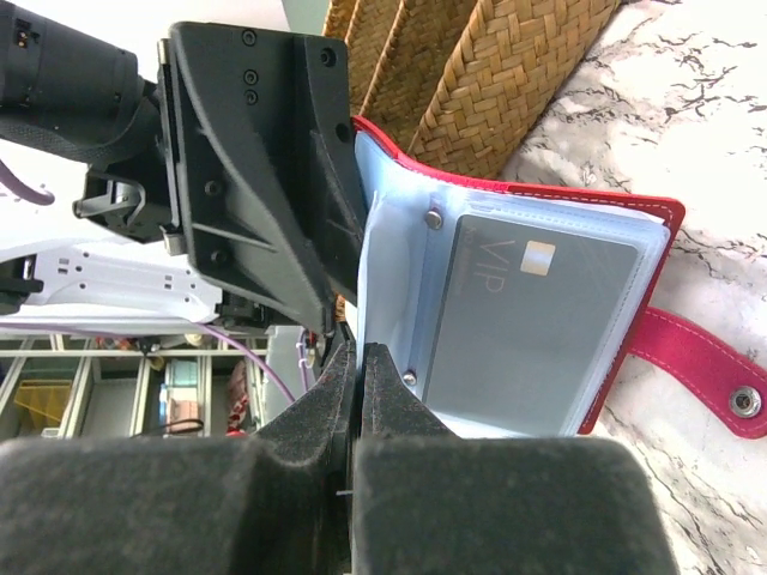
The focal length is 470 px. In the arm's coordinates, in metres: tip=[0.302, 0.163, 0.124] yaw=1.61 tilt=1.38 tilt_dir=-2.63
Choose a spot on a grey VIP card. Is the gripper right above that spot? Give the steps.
Grey VIP card: pixel (527, 325)
Where the gripper would land: (455, 353)
Gap right in the image ≈ 0.023 m
Gap up in the image ≈ 0.008 m
Image right, in the arm's axes = (cos(yaw), sin(yaw)) = (cos(1.61), sin(1.61)) = (-0.039, 0.999)
Image up, in the arm's axes = (-sin(yaw), cos(yaw)) = (-0.999, -0.039)
Move = gap right · image right + gap up · image up = 0.023 · (-0.039, 0.999) + 0.008 · (-0.999, -0.039) = (-0.009, 0.023) m
Goal = tip + move = (0.302, 0.163) + (-0.009, 0.023) = (0.293, 0.186) m
Distance to move = √((-0.009)² + 0.023²) = 0.025 m
Lined up (within 0.02 m)? 0.025 ≥ 0.02, so no
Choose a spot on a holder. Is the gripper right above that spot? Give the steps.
Holder: pixel (647, 216)
Where the gripper would land: (455, 353)
Gap right in the image ≈ 0.051 m
Gap up in the image ≈ 0.037 m
Image right, in the arm's axes = (cos(yaw), sin(yaw)) = (cos(1.61), sin(1.61)) = (-0.039, 0.999)
Image up, in the arm's axes = (-sin(yaw), cos(yaw)) = (-0.999, -0.039)
Move = gap right · image right + gap up · image up = 0.051 · (-0.039, 0.999) + 0.037 · (-0.999, -0.039) = (-0.039, 0.050) m
Goal = tip + move = (0.302, 0.163) + (-0.039, 0.050) = (0.263, 0.213) m
Distance to move = √((-0.039)² + 0.050²) = 0.063 m
Lined up (within 0.02 m)? 0.063 ≥ 0.02, so no
